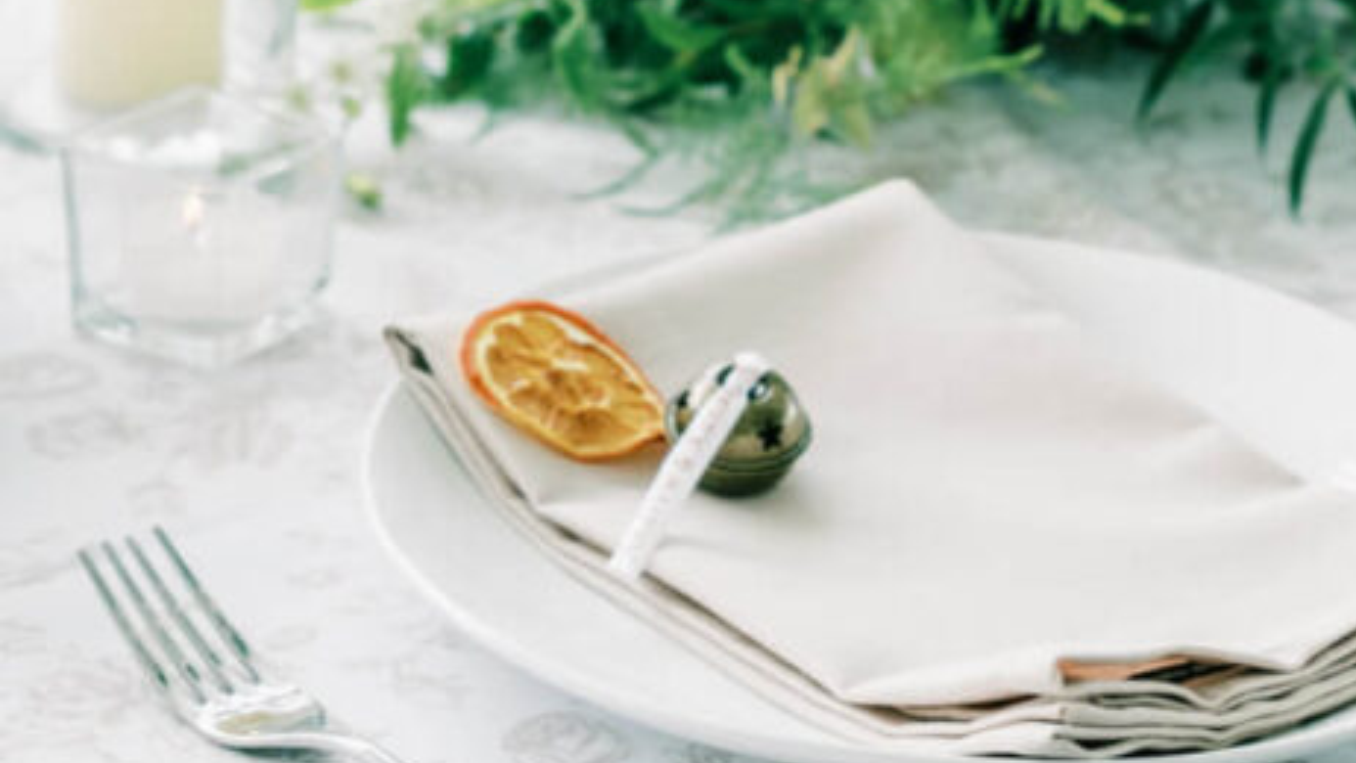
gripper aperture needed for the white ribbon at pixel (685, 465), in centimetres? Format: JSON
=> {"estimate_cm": 0.9}
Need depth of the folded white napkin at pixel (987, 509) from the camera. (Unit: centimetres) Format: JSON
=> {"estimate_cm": 115.1}
